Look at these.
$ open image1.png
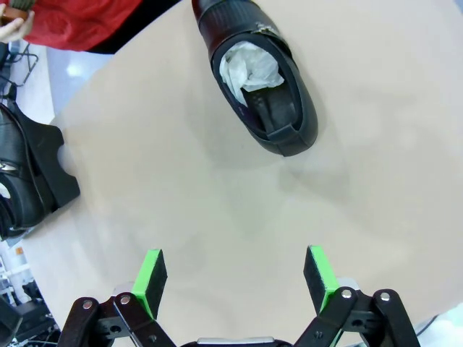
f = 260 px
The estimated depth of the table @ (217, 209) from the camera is 14.3 inches.
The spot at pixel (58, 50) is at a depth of 70.1 inches.
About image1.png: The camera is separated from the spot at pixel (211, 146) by 14.0 inches.
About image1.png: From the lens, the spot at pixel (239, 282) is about 14.4 inches away.
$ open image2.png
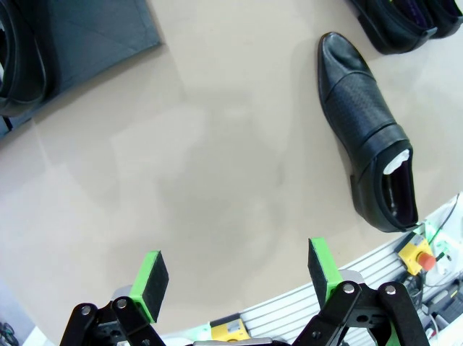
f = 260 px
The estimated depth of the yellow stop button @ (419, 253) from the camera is 19.5 inches.
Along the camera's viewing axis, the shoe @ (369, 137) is 10.6 inches out.
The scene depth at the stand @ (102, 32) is 8.9 inches.
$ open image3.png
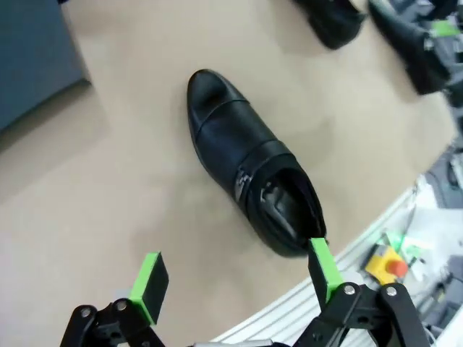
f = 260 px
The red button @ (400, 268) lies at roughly 18.5 inches from the camera.
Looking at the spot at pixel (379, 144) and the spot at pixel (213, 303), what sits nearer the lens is the spot at pixel (213, 303).
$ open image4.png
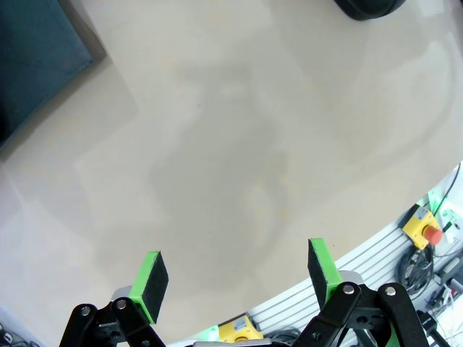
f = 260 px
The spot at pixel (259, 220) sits 13.1 inches from the camera.
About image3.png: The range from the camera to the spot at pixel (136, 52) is 13.4 inches.
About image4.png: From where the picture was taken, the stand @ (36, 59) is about 7.3 inches away.
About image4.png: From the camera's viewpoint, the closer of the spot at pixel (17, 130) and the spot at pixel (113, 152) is the spot at pixel (17, 130).
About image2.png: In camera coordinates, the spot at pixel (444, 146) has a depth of 14.4 inches.
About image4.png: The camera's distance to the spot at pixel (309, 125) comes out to 12.1 inches.
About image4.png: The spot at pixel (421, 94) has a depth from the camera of 12.2 inches.
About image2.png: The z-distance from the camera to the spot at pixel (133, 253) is 13.7 inches.
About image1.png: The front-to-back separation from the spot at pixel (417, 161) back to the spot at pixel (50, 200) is 5.9 inches.
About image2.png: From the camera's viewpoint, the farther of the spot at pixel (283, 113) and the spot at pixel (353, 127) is the spot at pixel (283, 113).
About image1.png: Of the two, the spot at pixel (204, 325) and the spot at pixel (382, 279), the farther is the spot at pixel (204, 325).
